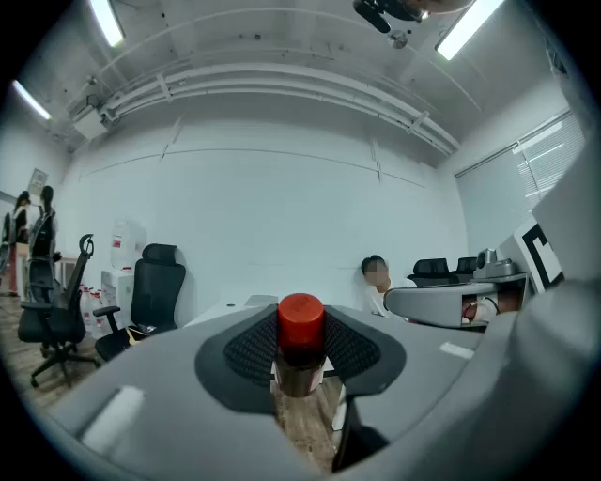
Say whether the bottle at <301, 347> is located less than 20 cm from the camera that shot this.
yes
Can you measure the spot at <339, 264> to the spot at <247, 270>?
about 78 cm
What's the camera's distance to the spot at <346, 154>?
about 143 cm
